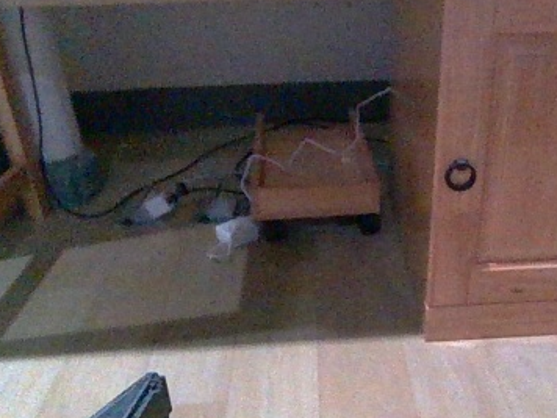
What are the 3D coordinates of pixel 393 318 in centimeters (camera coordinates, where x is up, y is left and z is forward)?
(-17.7, -18.6, 98.6)

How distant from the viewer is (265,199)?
4.150 ft

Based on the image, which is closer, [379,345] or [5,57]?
[379,345]

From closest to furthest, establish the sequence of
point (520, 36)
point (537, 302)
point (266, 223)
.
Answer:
point (520, 36) < point (537, 302) < point (266, 223)

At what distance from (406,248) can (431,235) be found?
25.1 centimetres

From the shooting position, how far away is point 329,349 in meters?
0.937

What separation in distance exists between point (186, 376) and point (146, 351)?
97 millimetres

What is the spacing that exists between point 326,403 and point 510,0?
0.565 meters

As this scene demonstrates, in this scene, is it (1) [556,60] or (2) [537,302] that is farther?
(2) [537,302]

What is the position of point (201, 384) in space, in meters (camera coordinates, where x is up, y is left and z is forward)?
(-0.251, 0.109, 0.898)

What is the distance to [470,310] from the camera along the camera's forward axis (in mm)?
927

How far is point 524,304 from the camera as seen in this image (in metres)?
0.922

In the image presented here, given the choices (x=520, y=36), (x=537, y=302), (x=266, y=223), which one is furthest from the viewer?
(x=266, y=223)

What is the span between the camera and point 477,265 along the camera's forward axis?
2.950 ft

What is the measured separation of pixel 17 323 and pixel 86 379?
0.719 feet

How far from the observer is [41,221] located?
142.4cm

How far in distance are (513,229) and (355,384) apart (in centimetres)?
32.1

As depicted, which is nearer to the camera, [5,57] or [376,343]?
[376,343]

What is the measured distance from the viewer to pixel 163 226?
135.0 cm

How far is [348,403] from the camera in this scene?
833 millimetres

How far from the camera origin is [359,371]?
0.887 meters

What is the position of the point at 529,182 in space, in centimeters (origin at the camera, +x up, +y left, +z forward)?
(3.8, -35.1, 84.0)

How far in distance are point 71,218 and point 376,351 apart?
0.802m
